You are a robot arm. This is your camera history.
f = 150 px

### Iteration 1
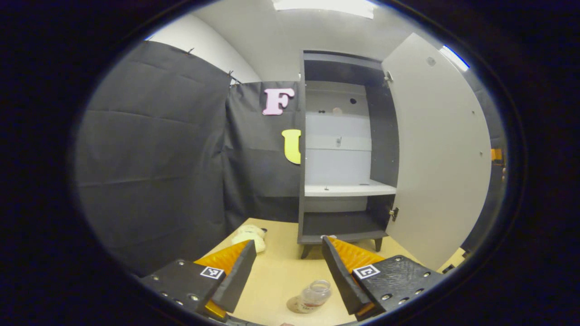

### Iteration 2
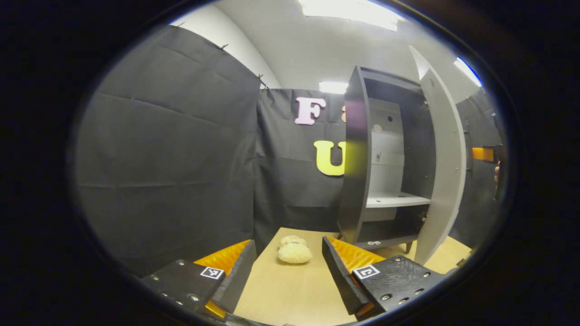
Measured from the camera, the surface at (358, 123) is 0.543m away.
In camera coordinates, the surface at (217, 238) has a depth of 0.723m.
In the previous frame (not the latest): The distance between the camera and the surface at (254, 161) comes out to 1.075m.
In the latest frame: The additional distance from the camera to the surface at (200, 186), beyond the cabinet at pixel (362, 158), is 0.160m.
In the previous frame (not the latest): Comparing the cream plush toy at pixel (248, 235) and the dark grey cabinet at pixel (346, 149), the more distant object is the dark grey cabinet.
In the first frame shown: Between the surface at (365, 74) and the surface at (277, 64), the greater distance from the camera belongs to the surface at (277, 64).
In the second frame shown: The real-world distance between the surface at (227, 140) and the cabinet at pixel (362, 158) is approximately 0.790m.
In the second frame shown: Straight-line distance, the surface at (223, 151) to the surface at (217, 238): 0.636m.
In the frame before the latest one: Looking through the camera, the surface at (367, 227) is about 0.503m away.
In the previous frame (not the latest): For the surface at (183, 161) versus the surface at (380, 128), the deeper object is the surface at (183, 161).
